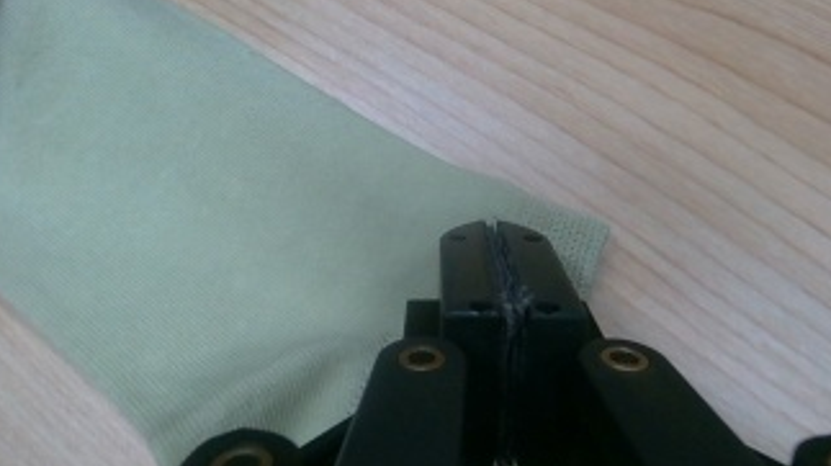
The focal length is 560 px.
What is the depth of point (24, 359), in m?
0.112
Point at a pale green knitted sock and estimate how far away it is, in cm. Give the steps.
Location: (194, 217)
Edge pixels: (116, 401), (283, 73)
Apparent size = sqrt((283 - 116)^2 + (401 - 73)^2) = 368 px
Real size: about 8.0 cm
Distance from the camera = focal length * real size / apparent size = 560 * 8.0 / 368 = 12.2 cm
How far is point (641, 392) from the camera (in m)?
0.066
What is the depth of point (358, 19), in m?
0.139
